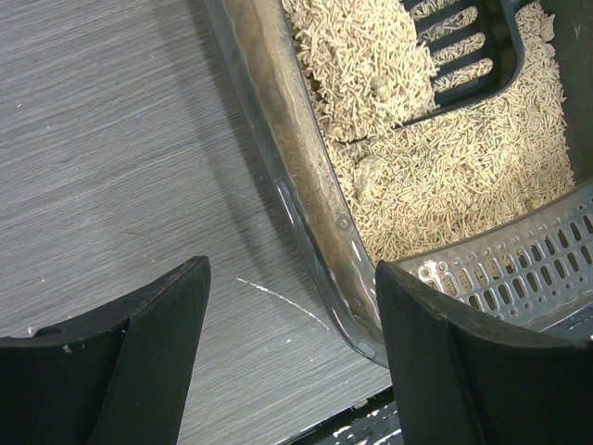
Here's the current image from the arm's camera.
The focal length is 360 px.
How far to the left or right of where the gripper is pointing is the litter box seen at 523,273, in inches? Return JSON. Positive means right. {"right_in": 5.4}
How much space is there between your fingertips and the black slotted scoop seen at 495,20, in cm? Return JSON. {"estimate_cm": 26.2}
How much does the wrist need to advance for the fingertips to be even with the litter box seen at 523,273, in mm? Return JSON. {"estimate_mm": 32}
